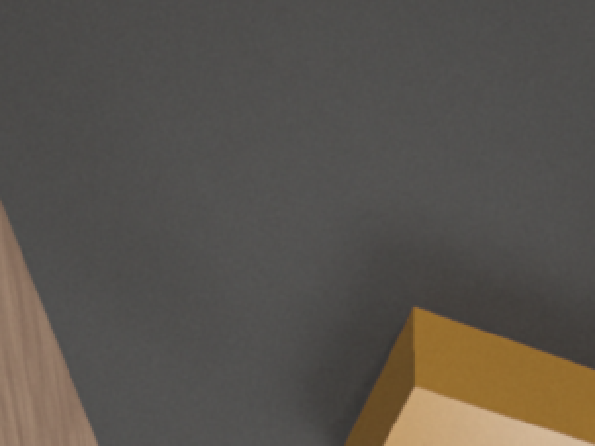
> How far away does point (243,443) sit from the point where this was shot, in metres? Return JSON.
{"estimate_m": 0.165}
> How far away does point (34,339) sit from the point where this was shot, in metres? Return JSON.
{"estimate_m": 0.161}
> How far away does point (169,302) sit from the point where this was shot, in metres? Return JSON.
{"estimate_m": 0.150}
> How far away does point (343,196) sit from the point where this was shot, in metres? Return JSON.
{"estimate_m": 0.136}
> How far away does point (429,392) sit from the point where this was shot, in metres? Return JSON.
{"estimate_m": 0.122}
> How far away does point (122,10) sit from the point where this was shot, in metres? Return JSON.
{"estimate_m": 0.127}
